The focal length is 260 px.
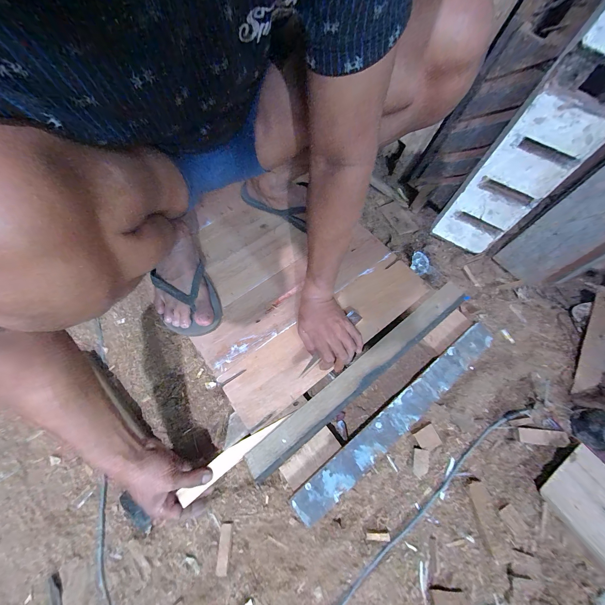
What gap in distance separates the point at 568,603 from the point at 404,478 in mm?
250

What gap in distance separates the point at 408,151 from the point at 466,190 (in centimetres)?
21.7

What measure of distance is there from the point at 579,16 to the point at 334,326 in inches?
22.14

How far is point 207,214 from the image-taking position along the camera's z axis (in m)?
0.63

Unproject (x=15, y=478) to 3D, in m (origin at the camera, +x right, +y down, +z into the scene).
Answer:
(-0.535, 0.328, 0.488)

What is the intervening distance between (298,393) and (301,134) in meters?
0.42

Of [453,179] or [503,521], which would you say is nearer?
[503,521]

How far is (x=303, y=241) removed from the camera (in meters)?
0.61

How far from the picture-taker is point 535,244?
0.58 metres

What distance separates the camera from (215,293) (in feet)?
1.79

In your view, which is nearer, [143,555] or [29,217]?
[29,217]

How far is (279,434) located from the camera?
0.45 m

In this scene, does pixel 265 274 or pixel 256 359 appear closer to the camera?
pixel 256 359

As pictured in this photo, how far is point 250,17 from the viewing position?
0.644 ft

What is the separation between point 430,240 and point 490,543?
609mm

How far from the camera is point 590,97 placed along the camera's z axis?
0.39 metres

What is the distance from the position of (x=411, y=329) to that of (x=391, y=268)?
144 mm

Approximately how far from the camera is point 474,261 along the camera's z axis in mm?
681

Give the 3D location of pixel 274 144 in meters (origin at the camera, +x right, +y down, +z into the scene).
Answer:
(-0.043, -0.246, 0.408)

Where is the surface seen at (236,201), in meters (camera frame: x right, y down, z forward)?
(-0.164, -0.251, 0.649)

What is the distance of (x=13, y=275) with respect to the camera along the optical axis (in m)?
0.15

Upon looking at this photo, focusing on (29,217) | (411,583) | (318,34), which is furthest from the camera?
(411,583)

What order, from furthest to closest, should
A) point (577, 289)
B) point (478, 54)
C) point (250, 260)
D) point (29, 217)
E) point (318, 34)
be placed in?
point (577, 289), point (250, 260), point (478, 54), point (318, 34), point (29, 217)
